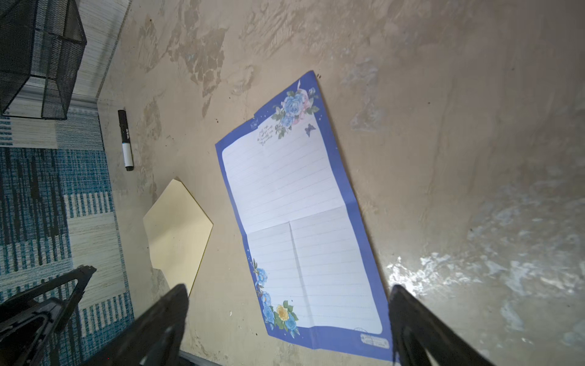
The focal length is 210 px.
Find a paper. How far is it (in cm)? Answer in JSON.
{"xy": [317, 284], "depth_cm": 21.8}
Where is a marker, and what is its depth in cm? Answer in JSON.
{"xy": [126, 149], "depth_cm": 51.7}
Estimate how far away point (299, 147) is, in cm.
22.0
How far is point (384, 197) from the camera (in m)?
0.17
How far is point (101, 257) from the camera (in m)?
0.67
